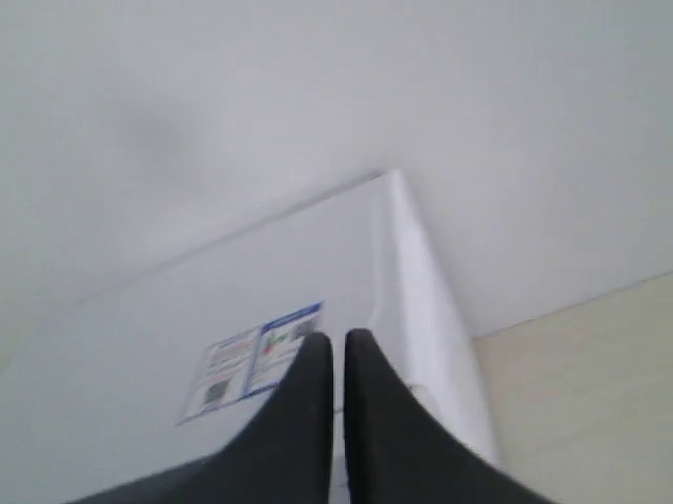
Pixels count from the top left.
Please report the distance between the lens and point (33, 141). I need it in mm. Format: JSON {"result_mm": 519}
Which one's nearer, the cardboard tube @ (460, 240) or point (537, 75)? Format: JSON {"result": null}
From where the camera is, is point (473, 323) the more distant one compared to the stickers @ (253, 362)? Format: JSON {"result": true}
